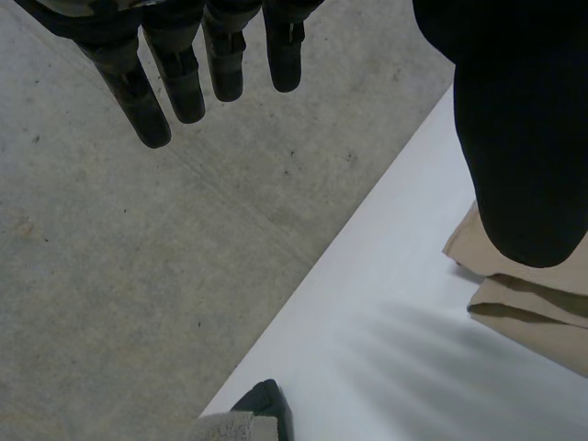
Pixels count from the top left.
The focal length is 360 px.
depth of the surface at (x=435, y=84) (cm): 77.7
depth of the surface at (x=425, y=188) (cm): 50.5
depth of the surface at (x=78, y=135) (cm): 58.0
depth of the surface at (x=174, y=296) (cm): 61.3
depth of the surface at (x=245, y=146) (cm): 65.7
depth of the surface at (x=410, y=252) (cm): 41.9
